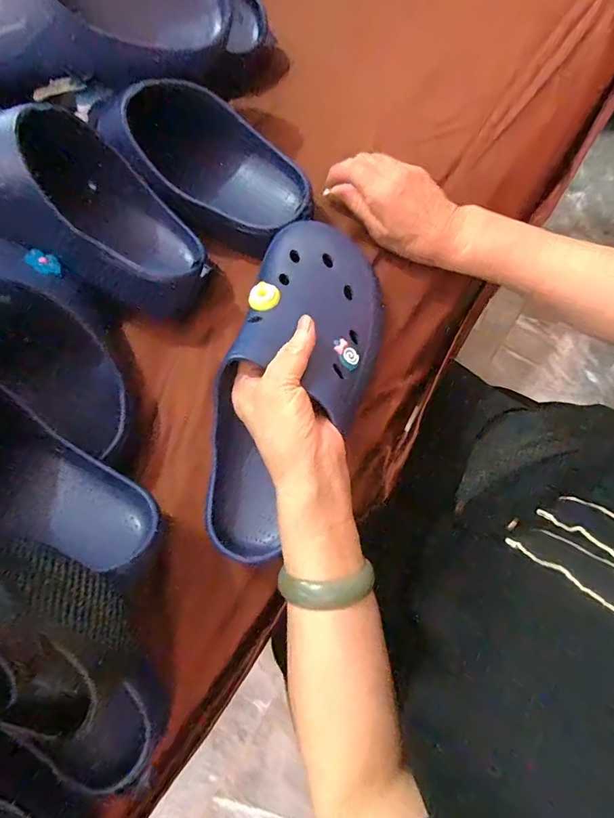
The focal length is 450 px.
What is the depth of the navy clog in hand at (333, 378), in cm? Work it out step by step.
Edge pixels: (348, 238), (223, 555)
Actual size ≈ 26.0 cm
Size in pixels = √((348 − 223)² + (555 − 238)²) = 341 px
Depth = focal length × actual size ÷ size in pixels = 450 × 26.0 ÷ 341 = 34.3 cm
